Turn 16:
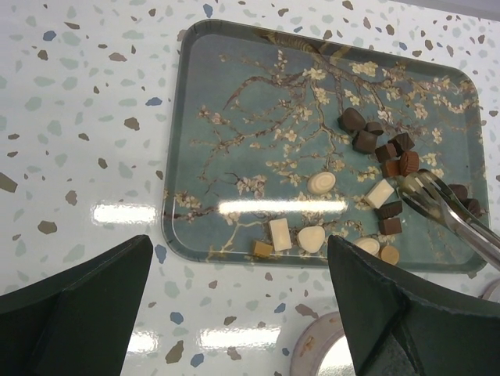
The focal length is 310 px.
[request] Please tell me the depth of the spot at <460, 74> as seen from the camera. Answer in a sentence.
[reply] The depth of the spot at <460, 74> is 47.1 centimetres.
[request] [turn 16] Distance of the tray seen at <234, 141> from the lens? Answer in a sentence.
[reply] The distance from the camera to the tray seen at <234, 141> comes out to 38.3 centimetres.
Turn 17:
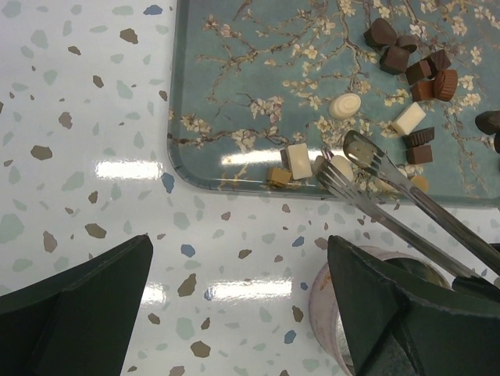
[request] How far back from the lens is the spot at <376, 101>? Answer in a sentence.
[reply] The camera sees the spot at <376, 101> at a depth of 36.0 centimetres.
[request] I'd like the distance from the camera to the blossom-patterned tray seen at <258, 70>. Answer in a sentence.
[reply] From where the picture was taken, the blossom-patterned tray seen at <258, 70> is about 33.4 centimetres away.
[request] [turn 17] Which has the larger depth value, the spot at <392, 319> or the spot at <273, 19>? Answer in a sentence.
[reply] Between the spot at <392, 319> and the spot at <273, 19>, the more distant from the lens is the spot at <273, 19>.
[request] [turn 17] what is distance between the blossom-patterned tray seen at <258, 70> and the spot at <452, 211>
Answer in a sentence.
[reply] As the crow flies, the blossom-patterned tray seen at <258, 70> to the spot at <452, 211> is 29.5 centimetres.
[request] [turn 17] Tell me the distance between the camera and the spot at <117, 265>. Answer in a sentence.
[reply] From the lens, the spot at <117, 265> is about 10.9 centimetres away.
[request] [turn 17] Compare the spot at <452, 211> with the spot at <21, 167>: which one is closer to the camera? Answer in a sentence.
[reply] Looking at the spot at <452, 211> and the spot at <21, 167>, what sits nearer the lens is the spot at <21, 167>.
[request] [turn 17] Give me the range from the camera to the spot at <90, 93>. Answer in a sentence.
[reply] The spot at <90, 93> sits 30.5 centimetres from the camera.
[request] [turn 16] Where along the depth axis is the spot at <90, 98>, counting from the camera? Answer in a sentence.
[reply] The camera is separated from the spot at <90, 98> by 36.0 centimetres.
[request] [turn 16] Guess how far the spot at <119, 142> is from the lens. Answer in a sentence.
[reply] The spot at <119, 142> appears at a camera distance of 35.8 centimetres.
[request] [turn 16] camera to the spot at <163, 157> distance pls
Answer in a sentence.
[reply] The camera depth at the spot at <163, 157> is 36.6 centimetres.
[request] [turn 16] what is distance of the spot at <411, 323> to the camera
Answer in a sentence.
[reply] The spot at <411, 323> appears at a camera distance of 7.2 centimetres.
